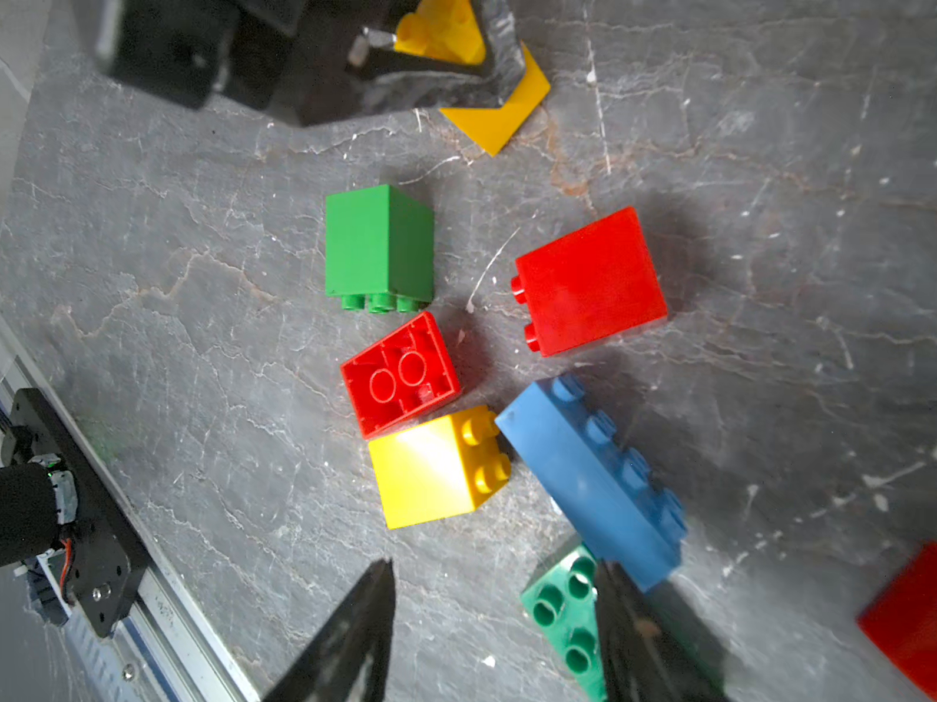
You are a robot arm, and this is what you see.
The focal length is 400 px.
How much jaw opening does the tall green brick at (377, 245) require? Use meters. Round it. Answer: 0.04 meters
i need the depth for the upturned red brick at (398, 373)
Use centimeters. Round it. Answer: 16 centimeters
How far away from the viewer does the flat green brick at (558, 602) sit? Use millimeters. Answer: 133 millimeters
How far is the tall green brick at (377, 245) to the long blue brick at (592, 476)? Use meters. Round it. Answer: 0.11 meters
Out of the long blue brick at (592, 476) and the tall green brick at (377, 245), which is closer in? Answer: the long blue brick
